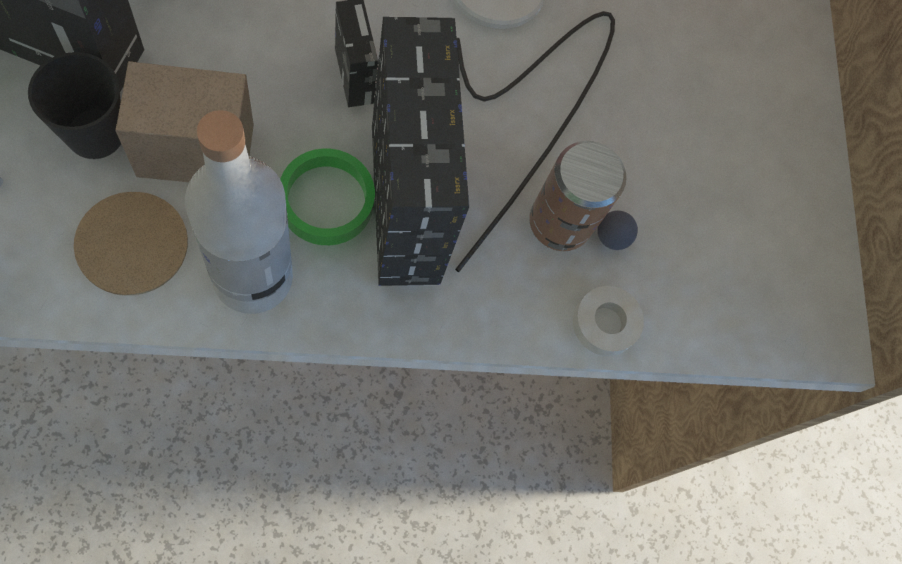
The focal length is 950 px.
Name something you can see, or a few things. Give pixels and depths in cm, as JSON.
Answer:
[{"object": "bottle", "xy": [239, 218], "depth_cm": 70.5}]

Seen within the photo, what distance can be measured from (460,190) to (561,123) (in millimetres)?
295

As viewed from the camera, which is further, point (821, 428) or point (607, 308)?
point (821, 428)

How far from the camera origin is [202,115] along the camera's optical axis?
84.8cm

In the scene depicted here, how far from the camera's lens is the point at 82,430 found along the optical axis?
68.40 inches

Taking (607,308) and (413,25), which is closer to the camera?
(413,25)

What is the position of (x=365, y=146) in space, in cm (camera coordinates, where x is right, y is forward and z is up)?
(-8.7, 96.9, 13.8)

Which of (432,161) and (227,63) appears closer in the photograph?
(432,161)

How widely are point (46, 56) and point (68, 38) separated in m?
0.067

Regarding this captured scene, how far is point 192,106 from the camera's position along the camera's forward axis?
850 millimetres

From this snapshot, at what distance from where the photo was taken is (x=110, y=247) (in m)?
0.898

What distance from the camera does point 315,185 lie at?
3.113 feet

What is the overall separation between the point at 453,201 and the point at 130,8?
394 millimetres

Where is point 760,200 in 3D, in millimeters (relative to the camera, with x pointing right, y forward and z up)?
(326, 1007, 86)

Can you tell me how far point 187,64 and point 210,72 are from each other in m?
0.125

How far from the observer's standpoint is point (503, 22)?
1020 millimetres

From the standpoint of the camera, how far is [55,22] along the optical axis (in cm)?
85.0

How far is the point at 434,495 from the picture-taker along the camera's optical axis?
1.780 m
